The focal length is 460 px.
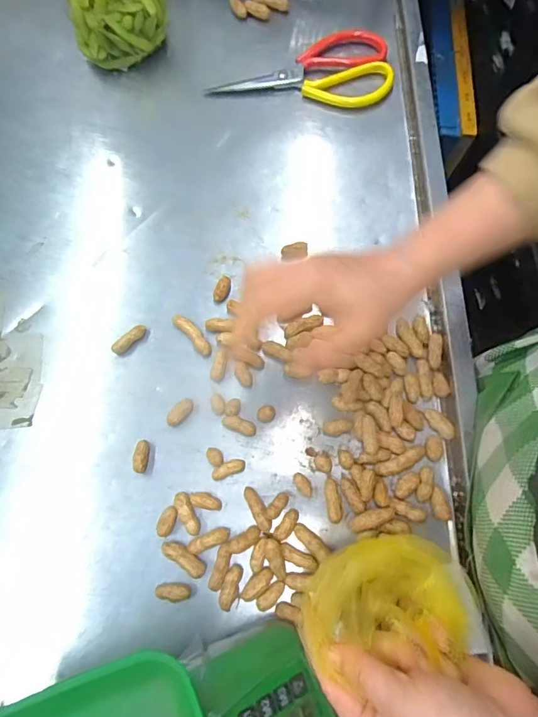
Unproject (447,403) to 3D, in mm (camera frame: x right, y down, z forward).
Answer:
(171, 43, 437)

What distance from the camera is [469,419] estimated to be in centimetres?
40.2

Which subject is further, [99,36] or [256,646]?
[99,36]

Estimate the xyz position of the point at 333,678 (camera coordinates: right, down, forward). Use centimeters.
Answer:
(3.7, 18.5, 26.3)

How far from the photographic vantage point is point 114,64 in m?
0.577

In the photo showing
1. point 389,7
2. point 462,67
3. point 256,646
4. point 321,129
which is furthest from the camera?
point 462,67

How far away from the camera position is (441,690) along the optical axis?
0.229 m

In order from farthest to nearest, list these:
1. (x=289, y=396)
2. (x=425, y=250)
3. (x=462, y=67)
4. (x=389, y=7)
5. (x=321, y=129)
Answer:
(x=462, y=67) → (x=389, y=7) → (x=321, y=129) → (x=289, y=396) → (x=425, y=250)

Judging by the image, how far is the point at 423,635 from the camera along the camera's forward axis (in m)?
0.275

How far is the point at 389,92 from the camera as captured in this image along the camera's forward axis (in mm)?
553

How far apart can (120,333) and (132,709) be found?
1.047 ft

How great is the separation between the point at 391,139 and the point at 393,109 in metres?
0.041

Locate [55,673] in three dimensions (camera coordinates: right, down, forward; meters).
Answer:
(-0.177, 0.261, 0.378)

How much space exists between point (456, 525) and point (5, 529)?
1.346 feet

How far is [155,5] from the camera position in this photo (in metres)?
0.542

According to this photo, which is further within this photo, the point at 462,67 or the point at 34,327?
the point at 462,67

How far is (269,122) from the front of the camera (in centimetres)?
55.6

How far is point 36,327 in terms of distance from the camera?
48.5 cm

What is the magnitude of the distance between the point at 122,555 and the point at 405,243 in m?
0.356

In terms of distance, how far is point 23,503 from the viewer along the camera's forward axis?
0.427 metres

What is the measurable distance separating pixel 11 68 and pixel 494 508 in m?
0.756

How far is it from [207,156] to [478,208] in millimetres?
360

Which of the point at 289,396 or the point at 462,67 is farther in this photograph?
the point at 462,67
